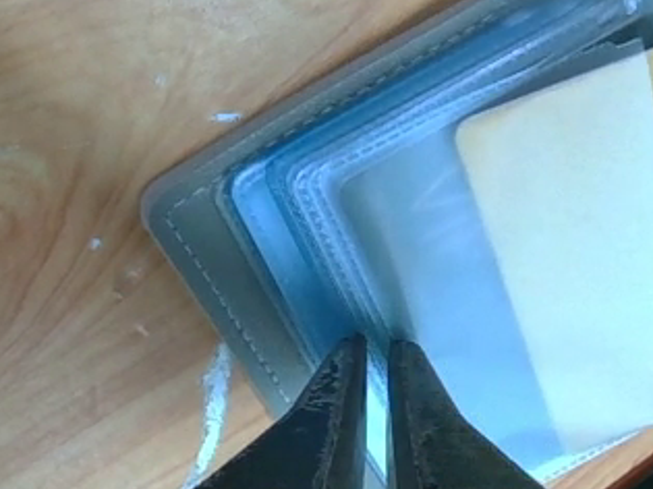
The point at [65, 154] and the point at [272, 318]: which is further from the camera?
The point at [272, 318].
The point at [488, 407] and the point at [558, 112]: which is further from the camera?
The point at [488, 407].
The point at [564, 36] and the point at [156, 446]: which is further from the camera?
The point at [156, 446].
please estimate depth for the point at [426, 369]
12.6 centimetres.
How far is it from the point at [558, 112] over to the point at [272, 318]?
5.4 centimetres.
